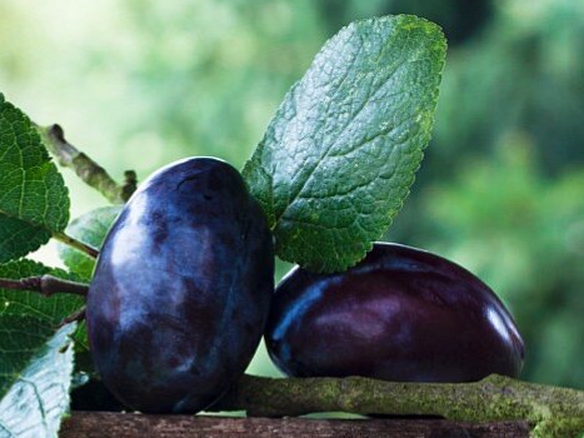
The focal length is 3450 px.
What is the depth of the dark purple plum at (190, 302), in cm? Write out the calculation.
Opposite edges: (179, 160), (179, 415)
Physical size ≈ 4.9 cm
Size in the image = 415 - 160 = 255 px
Distance from the camera = focal length · physical size / size in the image = 3450 · 4.9 / 255 = 66.3 cm
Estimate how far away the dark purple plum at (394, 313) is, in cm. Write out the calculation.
Opposite edges: (264, 341), (524, 343)
Physical size ≈ 5.2 cm
Size in the image = √((524 - 264)² + (343 - 341)²) = 260 px
Distance from the camera = focal length · physical size / size in the image = 3450 · 5.2 / 260 = 69.0 cm
